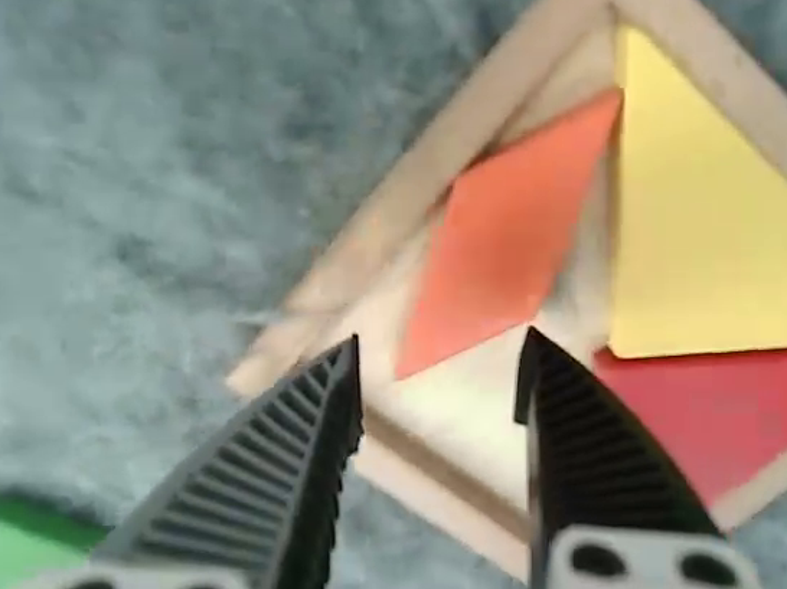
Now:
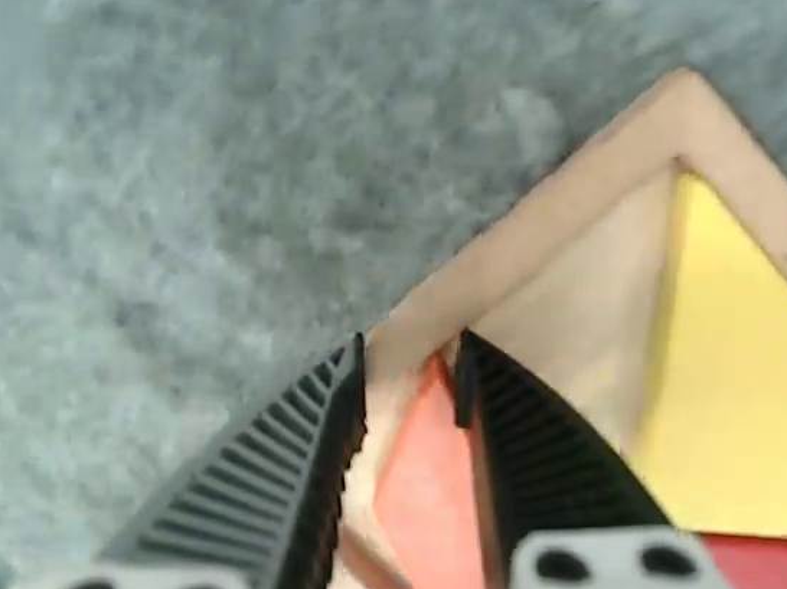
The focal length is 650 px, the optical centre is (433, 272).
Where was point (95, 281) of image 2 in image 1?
[93, 225]
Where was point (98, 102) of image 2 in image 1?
[57, 57]
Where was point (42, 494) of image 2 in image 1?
[87, 422]
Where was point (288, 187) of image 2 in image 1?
[239, 106]
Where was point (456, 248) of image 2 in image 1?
[399, 136]
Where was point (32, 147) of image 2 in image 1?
[9, 111]
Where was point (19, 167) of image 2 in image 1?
[2, 131]
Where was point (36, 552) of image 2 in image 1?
[93, 474]
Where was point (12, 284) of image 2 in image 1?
[20, 238]
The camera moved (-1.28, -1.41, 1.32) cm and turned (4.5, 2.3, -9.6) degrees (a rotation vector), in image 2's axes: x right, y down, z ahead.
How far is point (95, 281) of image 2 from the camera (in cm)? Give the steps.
Match in image 1: (93, 225)
Lens distortion: small
With the camera's turn undone = (93, 225) rotated by (-4.5, -2.3, 9.6) degrees = (70, 216)
Shift in y = 216 - 281 = -65 px
Pixels from centre = 216 - 272 = -56 px
Depth = (focal length * move down - pixels from centre * move ahead) / shift = (650 * (-1.41) - (-56) * 1.32) / (-65) = (-916.5 - (-73.92)) / (-65) = -842.58 / (-65) = 13.0 cm
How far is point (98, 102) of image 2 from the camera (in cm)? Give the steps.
Match in image 1: (57, 57)
Lens distortion: small
With the camera's turn undone = (57, 57) rotated by (-4.5, -2.3, 9.6) degrees = (69, 47)
Shift in y = 47 - 102 = -55 px
Pixels from centre = 47 - 272 = -225 px
Depth = (focal length * move down - pixels from centre * move ahead) / shift = (650 * (-1.41) - (-225) * 1.32) / (-55) = (-916.5 - (-297)) / (-55) = -619.5 / (-55) = 11.3 cm
